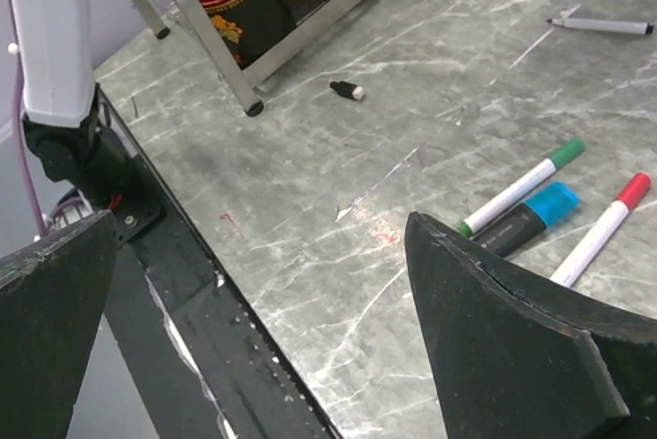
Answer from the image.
[request] Would a ruler show the blue cap located at 557,199 as wider than 6 centimetres?
A: Yes
B: No
[reply] B: No
[request] What is the distance between the camera and the blue cap located at 557,199?
A: 134 centimetres
B: 22 centimetres
C: 73 centimetres
D: 40 centimetres
[reply] D: 40 centimetres
